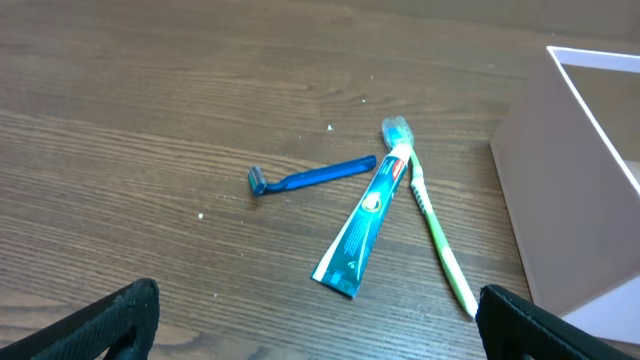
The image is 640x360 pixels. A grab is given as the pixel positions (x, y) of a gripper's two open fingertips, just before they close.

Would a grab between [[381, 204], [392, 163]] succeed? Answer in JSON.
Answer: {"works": false, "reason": "too_narrow"}

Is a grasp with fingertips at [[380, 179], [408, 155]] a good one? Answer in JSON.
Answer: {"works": false, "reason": "too_narrow"}

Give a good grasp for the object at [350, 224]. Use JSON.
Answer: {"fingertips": [[358, 181], [408, 199]]}

